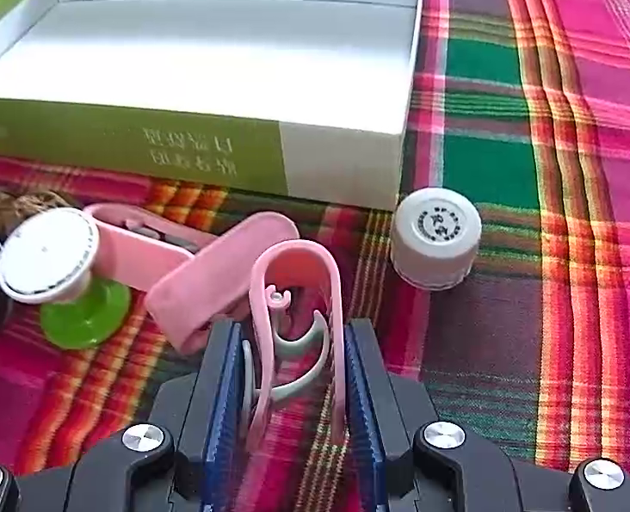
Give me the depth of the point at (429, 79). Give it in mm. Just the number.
226

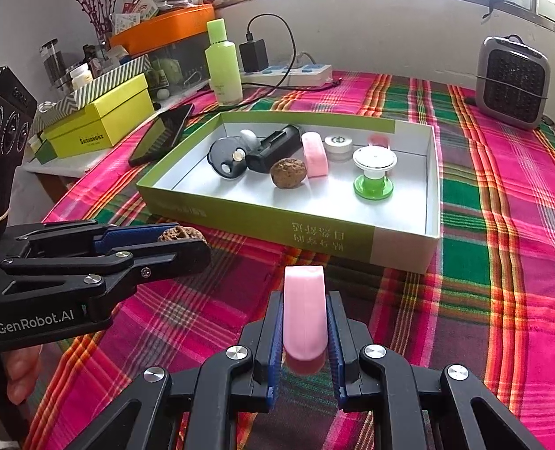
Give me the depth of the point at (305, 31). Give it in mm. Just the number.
537

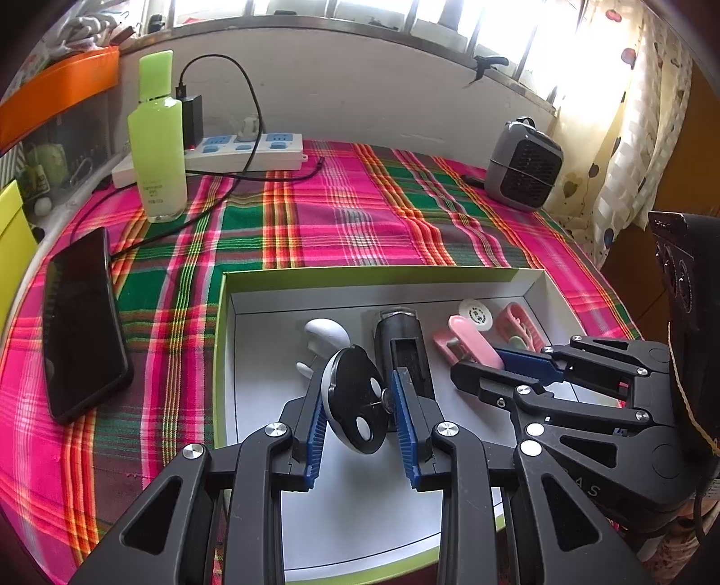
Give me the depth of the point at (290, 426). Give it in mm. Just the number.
80

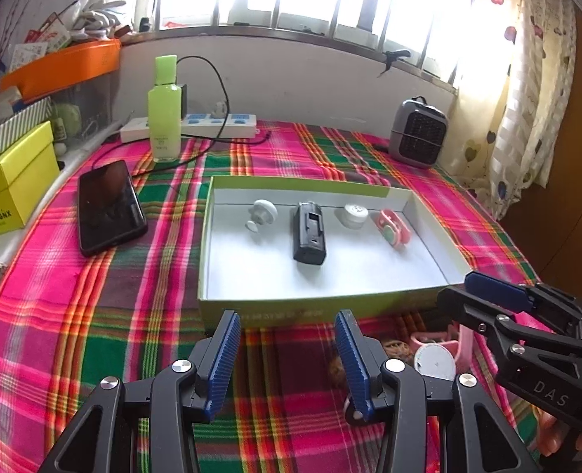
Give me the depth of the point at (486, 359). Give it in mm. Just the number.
167

